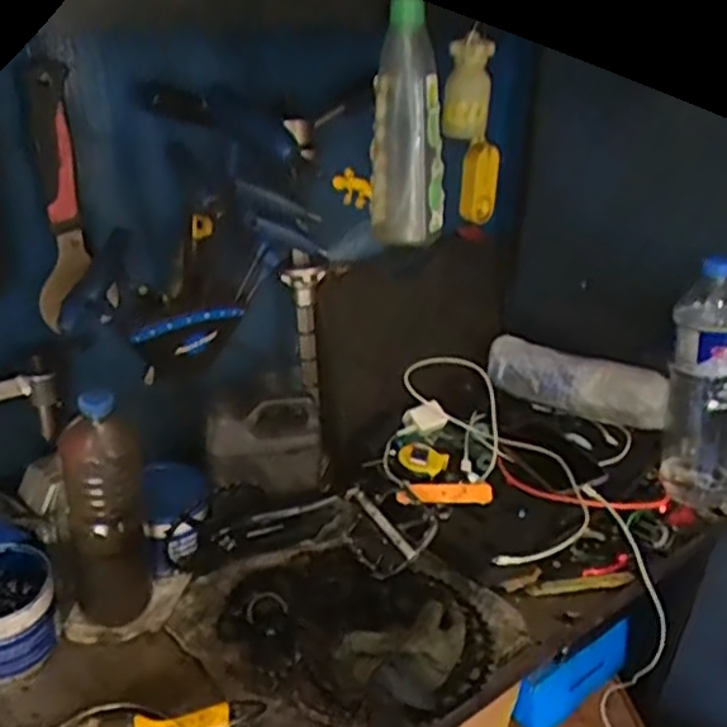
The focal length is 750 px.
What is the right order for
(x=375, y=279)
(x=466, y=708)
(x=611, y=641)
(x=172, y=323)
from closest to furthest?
(x=466, y=708) → (x=172, y=323) → (x=375, y=279) → (x=611, y=641)

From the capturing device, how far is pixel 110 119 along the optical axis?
0.69 metres

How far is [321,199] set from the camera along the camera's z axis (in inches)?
37.27

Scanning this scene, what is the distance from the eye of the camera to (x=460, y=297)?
999 millimetres

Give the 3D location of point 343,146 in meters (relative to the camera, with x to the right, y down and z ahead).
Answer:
(-0.023, -0.252, 0.865)

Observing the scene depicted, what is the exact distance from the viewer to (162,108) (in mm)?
679

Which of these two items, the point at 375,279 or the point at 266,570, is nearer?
the point at 266,570

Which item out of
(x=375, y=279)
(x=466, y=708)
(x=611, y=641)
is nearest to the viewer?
(x=466, y=708)

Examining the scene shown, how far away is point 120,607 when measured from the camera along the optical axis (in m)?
0.77

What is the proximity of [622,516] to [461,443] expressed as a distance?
0.22 metres

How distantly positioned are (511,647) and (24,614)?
1.556 ft

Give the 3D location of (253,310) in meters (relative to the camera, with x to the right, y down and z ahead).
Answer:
(-0.128, -0.061, 0.870)

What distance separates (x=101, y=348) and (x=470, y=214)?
1.771ft

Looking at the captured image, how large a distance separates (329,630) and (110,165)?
0.52m

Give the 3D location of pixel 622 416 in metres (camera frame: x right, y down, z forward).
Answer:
(0.345, 0.070, 0.992)

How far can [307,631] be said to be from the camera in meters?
0.75

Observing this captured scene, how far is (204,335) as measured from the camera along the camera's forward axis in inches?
32.06

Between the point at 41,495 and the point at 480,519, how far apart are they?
47.1cm

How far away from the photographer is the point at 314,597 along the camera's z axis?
0.81 m

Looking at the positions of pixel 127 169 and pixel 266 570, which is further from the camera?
pixel 266 570

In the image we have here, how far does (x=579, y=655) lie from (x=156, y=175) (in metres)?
0.84

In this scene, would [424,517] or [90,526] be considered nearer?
[90,526]

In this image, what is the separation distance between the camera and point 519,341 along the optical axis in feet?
3.42
